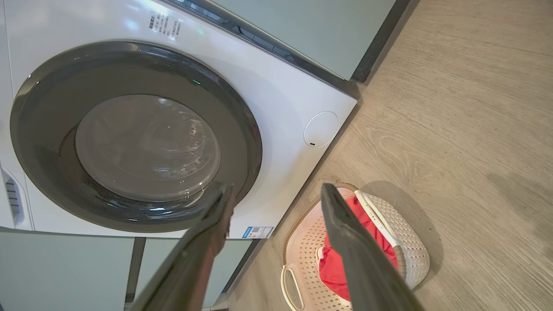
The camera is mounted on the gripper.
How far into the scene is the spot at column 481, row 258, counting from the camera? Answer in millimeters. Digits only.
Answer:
331
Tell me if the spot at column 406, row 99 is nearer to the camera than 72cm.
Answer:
Yes.
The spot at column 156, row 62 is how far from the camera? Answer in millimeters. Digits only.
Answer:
368
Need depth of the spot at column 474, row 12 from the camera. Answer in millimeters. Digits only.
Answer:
416
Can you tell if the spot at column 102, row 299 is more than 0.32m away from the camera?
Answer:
Yes.
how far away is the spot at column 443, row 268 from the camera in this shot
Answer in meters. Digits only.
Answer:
0.373
